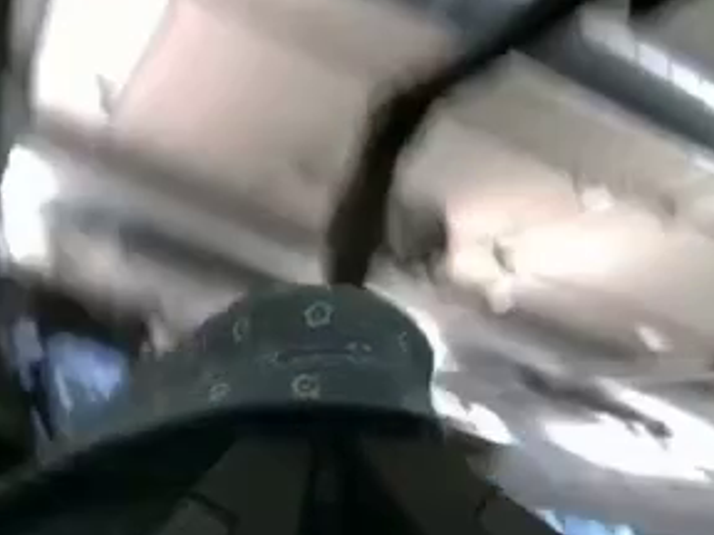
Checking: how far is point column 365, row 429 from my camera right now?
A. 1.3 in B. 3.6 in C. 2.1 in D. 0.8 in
B
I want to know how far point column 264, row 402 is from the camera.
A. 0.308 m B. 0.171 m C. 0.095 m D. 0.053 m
C
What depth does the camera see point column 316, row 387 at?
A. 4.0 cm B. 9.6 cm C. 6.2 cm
B
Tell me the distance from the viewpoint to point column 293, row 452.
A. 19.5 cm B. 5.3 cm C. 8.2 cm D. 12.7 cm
C
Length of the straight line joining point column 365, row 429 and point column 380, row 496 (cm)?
1.3 cm.
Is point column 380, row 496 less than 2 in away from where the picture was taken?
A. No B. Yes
A
